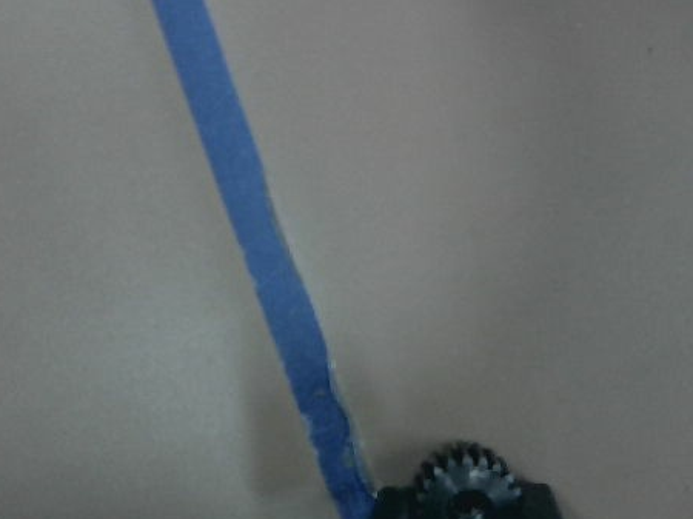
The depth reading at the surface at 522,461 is fifteen centimetres.
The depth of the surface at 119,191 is fifteen centimetres.
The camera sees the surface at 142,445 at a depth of fifteen centimetres.
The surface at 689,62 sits fourteen centimetres from the camera.
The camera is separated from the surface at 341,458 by fifteen centimetres.
